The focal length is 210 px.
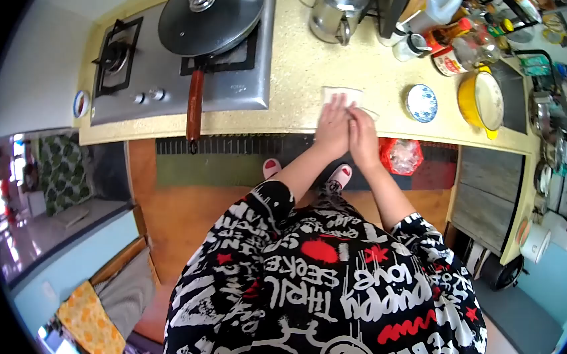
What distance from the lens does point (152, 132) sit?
55.8 cm

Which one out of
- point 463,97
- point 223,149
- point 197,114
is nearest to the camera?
point 197,114

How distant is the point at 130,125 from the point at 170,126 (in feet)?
0.622

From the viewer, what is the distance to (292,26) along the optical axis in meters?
0.472

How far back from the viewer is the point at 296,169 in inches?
17.66

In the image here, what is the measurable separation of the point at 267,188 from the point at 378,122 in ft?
1.200

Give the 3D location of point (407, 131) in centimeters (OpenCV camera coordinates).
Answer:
(37.0, -13.5, 52.8)

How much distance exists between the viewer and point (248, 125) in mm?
544

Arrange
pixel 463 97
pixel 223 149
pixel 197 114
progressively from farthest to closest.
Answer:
pixel 223 149, pixel 463 97, pixel 197 114

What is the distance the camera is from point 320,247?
270 millimetres

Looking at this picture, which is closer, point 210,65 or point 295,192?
point 295,192

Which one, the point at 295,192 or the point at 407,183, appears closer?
the point at 295,192

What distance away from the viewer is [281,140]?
1.390 meters

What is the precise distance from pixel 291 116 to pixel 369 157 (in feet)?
0.749

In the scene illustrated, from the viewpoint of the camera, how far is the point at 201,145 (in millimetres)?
1427

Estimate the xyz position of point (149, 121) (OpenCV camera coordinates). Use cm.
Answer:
(-43.7, -17.2, 54.4)

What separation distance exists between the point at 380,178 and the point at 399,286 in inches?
10.65

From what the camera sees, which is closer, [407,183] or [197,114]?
[197,114]

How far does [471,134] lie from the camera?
506 millimetres

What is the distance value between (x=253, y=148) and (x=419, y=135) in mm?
1078

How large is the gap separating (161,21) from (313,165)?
0.544m

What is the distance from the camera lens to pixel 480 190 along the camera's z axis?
94.9 cm

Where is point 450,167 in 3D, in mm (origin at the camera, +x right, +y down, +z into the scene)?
(1445, -64, 1355)
